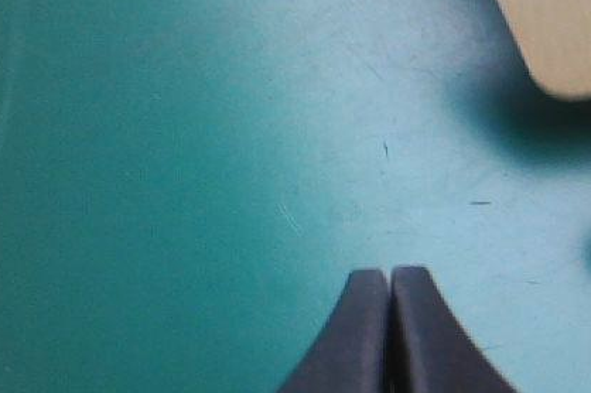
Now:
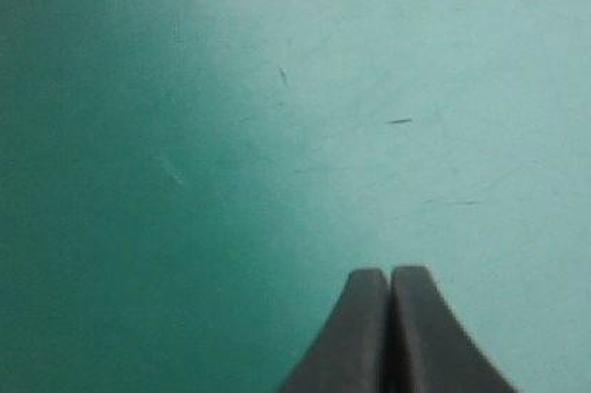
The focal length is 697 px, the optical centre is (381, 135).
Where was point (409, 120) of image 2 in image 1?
[488, 203]
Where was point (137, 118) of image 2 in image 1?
[262, 167]
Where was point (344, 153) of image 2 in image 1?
[431, 223]
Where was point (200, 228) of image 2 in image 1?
[305, 269]
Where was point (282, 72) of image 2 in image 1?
[385, 146]
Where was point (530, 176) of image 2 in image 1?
[587, 266]
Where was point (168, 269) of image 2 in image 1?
[277, 299]
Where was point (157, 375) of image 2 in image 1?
[260, 387]
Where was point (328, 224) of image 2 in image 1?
hidden
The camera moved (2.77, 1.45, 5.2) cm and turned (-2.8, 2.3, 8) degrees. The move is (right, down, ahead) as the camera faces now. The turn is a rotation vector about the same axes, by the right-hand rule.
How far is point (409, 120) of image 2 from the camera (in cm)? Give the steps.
Same point in image 1: (488, 203)
Lens distortion: small
With the camera's turn undone = (488, 203) rotated by (2.8, -2.3, -8) degrees = (465, 155)
Disparity in x = 465 − 409 = 56 px
Pixels from centre = 465 − 381 = 84 px
Depth = (focal length × move right − pixels from centre × move ahead) / disparity = (697 × 2.77 − 84 × 5.2) / 56 = (1930.69 − 436.8) / 56 = 1493.89 / 56 = 26.7 cm
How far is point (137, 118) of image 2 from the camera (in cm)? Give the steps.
Same point in image 1: (262, 167)
Lens distortion: small
With the camera's turn undone = (262, 167) rotated by (2.8, -2.3, -8) degrees = (237, 151)
Disparity in x = 237 − 137 = 100 px
Pixels from centre = 237 − 381 = -144 px
Depth = (focal length × move right − pixels from centre × move ahead) / disparity = (697 × 2.77 − (-144) × 5.2) / 100 = (1930.69 − (-748.8)) / 100 = 2679.49 / 100 = 26.8 cm
